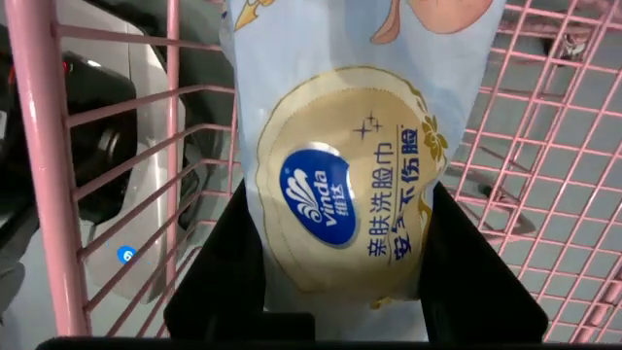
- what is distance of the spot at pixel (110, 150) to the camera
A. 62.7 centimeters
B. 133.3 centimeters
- A
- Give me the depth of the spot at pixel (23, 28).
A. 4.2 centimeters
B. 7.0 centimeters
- B
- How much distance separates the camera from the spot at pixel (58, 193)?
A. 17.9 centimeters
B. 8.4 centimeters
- B
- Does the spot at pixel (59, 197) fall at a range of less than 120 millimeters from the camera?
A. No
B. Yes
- B
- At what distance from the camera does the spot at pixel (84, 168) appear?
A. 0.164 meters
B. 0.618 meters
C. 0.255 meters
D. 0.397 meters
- B
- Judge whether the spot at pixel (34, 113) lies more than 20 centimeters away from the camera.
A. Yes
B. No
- B
